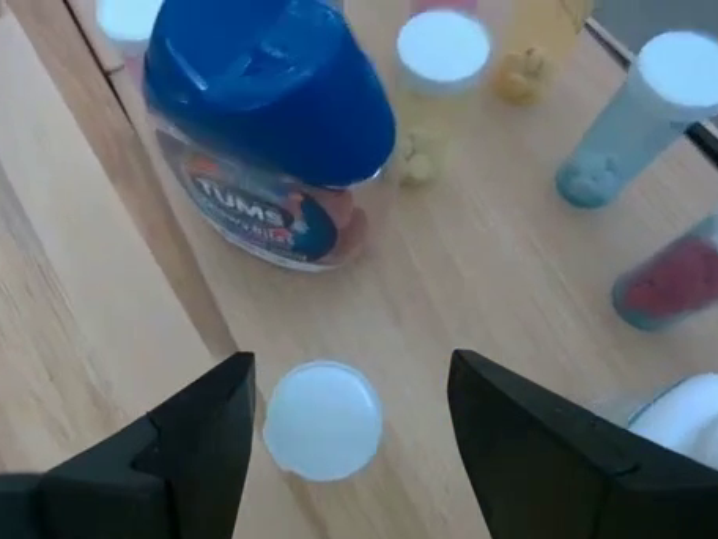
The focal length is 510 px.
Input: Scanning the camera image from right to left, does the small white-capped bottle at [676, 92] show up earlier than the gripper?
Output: yes
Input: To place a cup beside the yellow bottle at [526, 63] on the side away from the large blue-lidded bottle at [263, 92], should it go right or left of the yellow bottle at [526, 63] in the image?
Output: right
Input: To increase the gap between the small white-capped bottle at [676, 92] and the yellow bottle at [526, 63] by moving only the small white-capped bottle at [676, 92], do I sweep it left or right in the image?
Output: right
